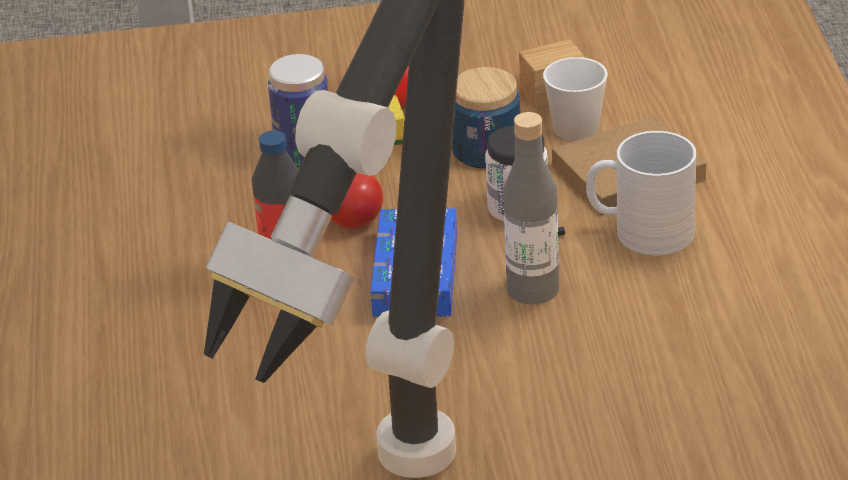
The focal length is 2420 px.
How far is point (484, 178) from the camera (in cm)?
295.3
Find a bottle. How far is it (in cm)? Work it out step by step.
Pixel: (530, 218)
Edge pixels: (504, 208), (557, 207)
Apparent size = √((557 - 504)² + (208 - 207)²) = 53 px
Physical size ≈ 5.9 cm
Distance = focal length × physical size / apparent size = 2420 × 5.9 / 53 = 269.4 cm
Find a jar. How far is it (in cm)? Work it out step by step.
Pixel: (482, 111)
Edge pixels: (482, 168), (491, 67)
Apparent size = √((491 - 482)² + (168 - 67)²) = 101 px
Physical size ≈ 12.3 cm
Distance = focal length × physical size / apparent size = 2420 × 12.3 / 101 = 294.7 cm
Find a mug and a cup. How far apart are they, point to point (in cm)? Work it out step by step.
Mug: at (652, 192), depth ≈ 275.8 cm
Cup: at (575, 96), depth ≈ 295.6 cm
Difference across the image ≈ 14.3 cm
Depth difference = 295.6 - 275.8 = 19.8 cm
Distance = √(difference across the image² + depth difference²) = √(14.3² + 19.8²) = 24.4 cm
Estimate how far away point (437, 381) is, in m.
2.464
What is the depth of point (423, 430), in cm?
250.1
